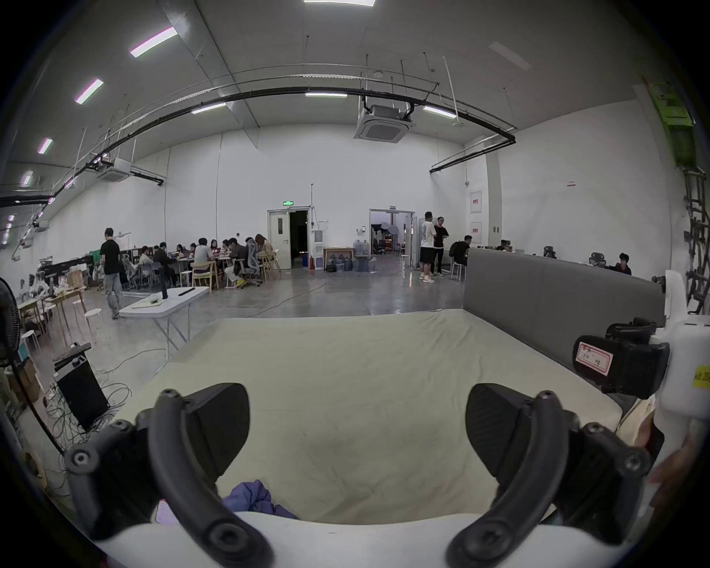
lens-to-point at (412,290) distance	4.5 meters
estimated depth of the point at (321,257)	6.9 meters
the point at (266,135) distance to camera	5.9 meters
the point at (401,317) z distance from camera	1.5 meters
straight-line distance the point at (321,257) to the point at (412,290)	3.5 meters
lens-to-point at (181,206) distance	5.8 meters
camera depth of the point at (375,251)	8.2 meters
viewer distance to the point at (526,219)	5.4 meters
